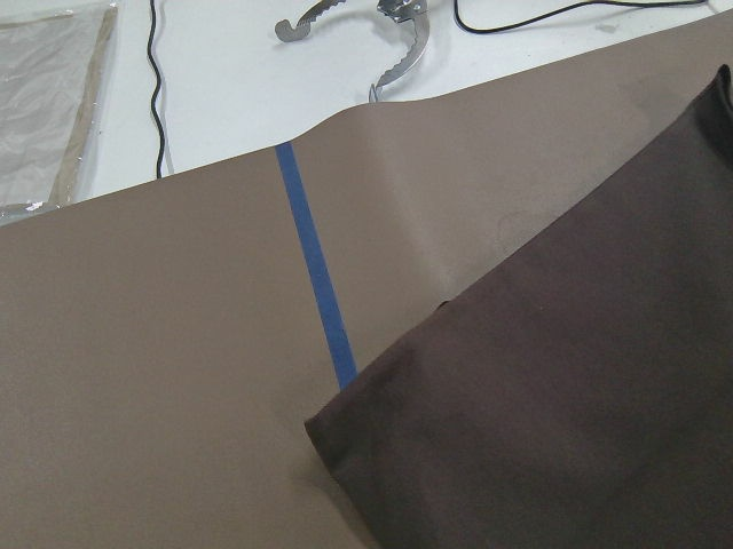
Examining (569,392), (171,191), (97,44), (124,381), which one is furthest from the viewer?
(97,44)

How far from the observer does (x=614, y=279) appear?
26.1 cm

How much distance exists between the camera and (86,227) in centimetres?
31.3

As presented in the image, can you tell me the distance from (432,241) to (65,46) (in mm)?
494

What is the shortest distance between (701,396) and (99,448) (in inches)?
10.77

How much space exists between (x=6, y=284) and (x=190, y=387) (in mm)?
135

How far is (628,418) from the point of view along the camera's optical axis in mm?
230

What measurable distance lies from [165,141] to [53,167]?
99 mm

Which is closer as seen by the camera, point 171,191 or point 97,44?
point 171,191

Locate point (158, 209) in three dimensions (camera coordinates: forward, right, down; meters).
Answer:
(0.313, -0.122, -0.040)

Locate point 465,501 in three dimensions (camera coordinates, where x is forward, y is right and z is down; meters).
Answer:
(0.217, 0.040, 0.091)

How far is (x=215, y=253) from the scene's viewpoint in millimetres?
294

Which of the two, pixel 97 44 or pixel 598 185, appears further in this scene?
pixel 97 44

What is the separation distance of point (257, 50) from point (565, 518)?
1.598 ft

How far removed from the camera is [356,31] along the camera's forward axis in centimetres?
52.3

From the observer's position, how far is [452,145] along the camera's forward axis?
0.311 m

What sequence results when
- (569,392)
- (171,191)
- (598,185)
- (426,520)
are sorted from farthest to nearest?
1. (171,191)
2. (598,185)
3. (569,392)
4. (426,520)

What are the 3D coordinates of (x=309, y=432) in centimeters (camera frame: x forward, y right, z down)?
(24.0, -2.6, 7.0)

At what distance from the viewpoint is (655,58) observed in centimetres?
32.5

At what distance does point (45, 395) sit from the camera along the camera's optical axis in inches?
10.48

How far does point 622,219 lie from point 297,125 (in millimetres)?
298

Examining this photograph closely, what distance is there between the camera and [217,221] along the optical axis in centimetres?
30.4

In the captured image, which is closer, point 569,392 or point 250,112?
point 569,392
